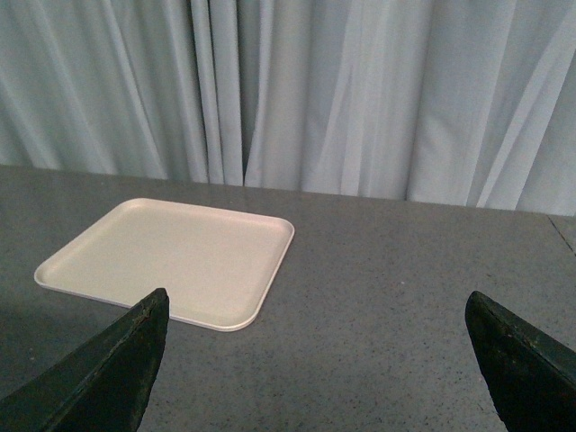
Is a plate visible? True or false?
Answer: True.
